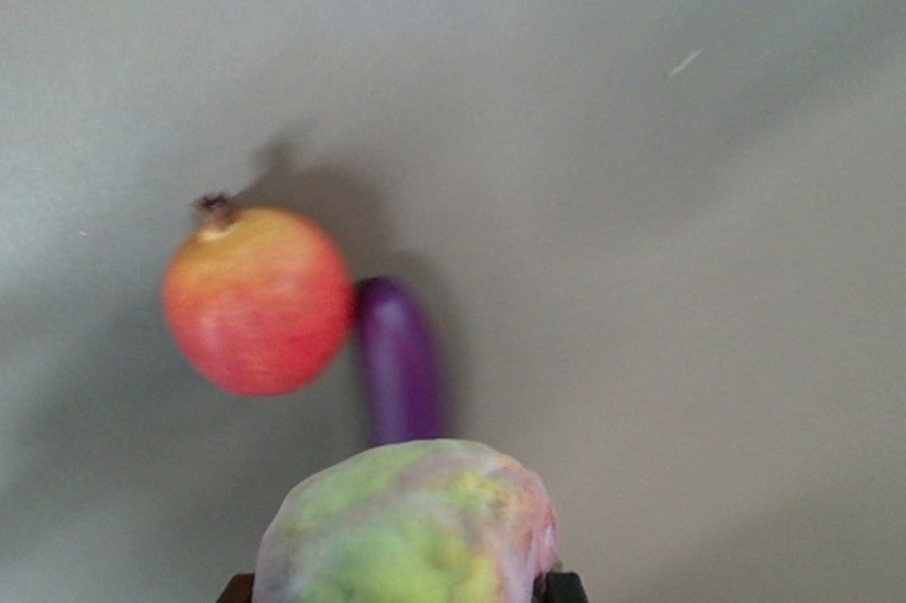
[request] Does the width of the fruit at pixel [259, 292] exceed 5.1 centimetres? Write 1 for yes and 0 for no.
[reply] 1
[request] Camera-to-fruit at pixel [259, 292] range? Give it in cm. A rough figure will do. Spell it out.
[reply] Twenty-six centimetres
